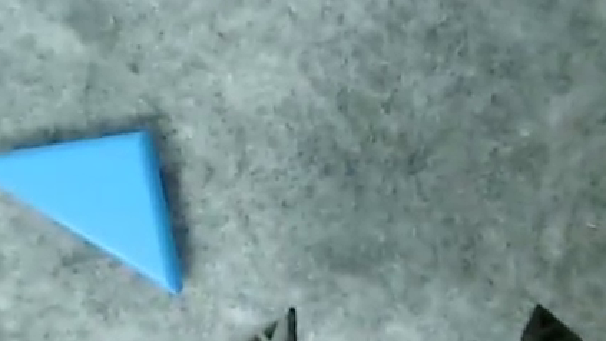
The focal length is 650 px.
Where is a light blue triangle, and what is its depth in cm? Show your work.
Position in the image: (98, 192)
Edge pixels: (71, 229), (129, 132)
Size in the image = sqrt((129 - 71)**2 + (229 - 132)**2) = 113 px
Real size ~ 2.3 cm
Depth = focal length * real size / size in the image = 650 * 2.3 / 113 = 13.2 cm
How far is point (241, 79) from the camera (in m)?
0.128
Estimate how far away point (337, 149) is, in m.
0.131
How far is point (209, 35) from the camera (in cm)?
12.6
